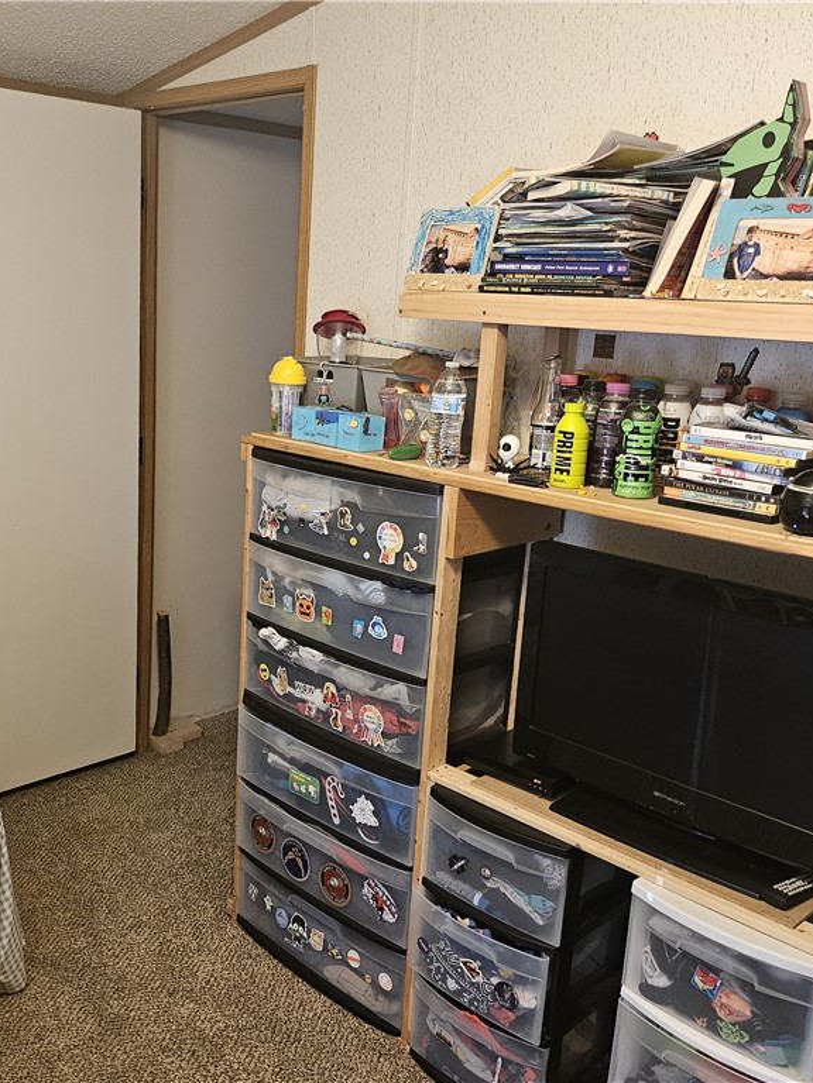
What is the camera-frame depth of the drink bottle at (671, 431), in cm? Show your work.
Opposite edges: (665, 384), (661, 472)
Actual span across the line of sight: about 17.0 cm
Span in the image = sqrt((665 - 661)^2 + (472 - 384)^2) = 88 px
Focal length: about 1000 px
Distance from the camera = focal length * actual span / span in the image = 1000 * 17.0 / 88 = 193.2 cm
